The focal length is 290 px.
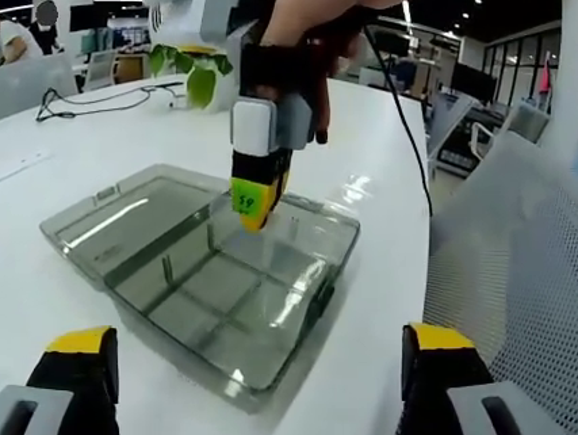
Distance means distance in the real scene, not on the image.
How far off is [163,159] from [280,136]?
0.951ft

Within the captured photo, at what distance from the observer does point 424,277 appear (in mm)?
251

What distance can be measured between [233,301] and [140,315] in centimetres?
8.2

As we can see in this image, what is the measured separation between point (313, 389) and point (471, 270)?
19.9cm

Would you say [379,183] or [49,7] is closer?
[379,183]

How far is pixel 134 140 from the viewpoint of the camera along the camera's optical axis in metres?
0.437

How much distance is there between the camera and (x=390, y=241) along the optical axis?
29.3 cm

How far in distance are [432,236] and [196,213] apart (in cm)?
28.1

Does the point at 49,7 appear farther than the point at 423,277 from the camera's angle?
Yes

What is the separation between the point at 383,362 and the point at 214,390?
113 millimetres

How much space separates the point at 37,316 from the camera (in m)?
0.141

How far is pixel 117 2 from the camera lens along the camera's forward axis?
326.3 centimetres

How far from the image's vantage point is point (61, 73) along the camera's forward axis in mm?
738

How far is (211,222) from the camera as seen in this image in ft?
0.758

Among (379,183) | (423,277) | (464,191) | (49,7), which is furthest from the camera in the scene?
(49,7)

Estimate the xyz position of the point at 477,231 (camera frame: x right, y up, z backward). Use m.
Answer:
(0.205, -0.017, -0.261)

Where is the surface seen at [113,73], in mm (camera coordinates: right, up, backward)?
(-1733, 1440, -2195)

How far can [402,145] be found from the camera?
60.6 centimetres

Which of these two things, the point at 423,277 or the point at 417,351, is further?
the point at 423,277

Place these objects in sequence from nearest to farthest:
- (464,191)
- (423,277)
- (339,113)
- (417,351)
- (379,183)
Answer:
1. (417,351)
2. (423,277)
3. (464,191)
4. (379,183)
5. (339,113)

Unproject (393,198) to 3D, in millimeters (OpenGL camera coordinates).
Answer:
(146, 25, -379)

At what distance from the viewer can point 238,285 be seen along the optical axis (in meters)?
0.214

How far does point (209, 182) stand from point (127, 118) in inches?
16.91
